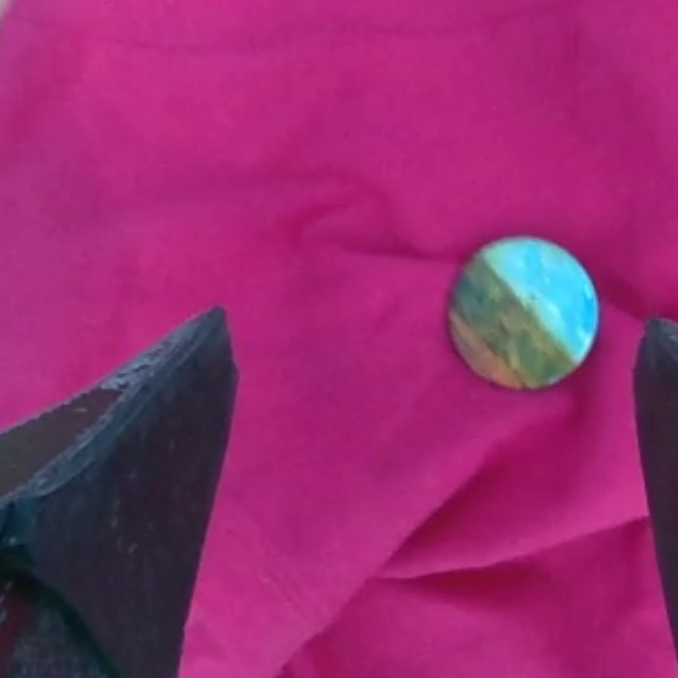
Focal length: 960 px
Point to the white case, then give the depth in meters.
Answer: No white case in view.
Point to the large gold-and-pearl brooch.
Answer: Large gold-and-pearl brooch not found.
